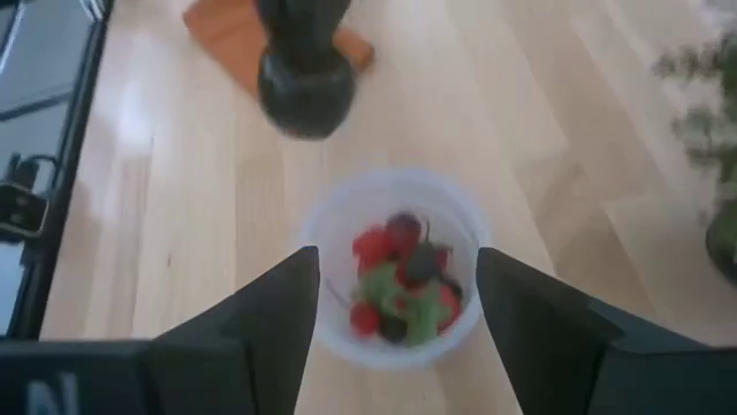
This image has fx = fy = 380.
**Determine if the end effector, advanced 200 millimeters along its pointing direction, would still be short of the berry located at (364, 315).**
no

**How far do I need to slide sideways to line up with the berry located at (364, 315) (mm)? Leave out the unit. Use signs: + is right.**
-14

**vertical distance from gripper axis to the berry located at (364, 315) (gripper frame) (mm)? Leave out the unit. Positive means up.**
-87

